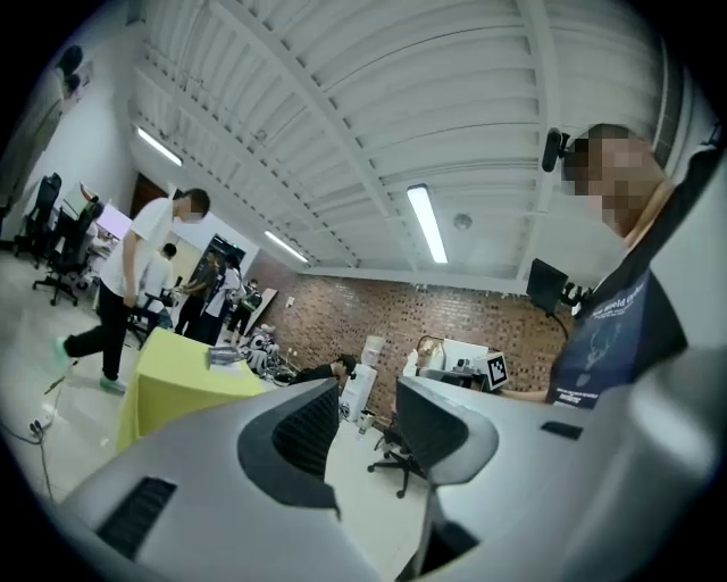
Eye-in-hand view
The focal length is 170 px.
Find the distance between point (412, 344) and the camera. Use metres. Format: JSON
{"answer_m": 2.59}
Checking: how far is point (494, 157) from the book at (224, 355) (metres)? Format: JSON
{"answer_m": 2.60}
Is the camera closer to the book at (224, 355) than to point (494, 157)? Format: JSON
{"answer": true}
